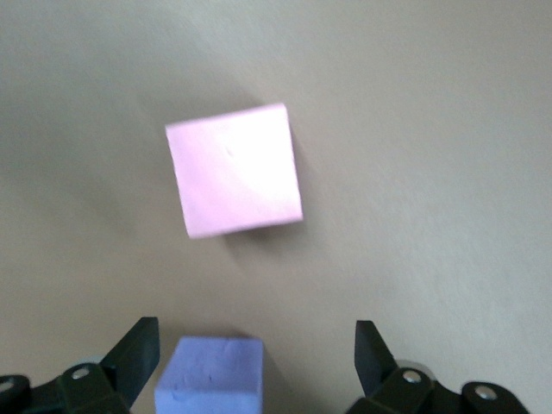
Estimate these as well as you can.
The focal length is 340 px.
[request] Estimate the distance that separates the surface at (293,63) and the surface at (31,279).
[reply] 24.7 centimeters
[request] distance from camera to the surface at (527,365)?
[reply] 24.8 centimeters
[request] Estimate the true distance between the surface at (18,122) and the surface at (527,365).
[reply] 40.8 centimeters
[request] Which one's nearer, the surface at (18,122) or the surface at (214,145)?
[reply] the surface at (214,145)
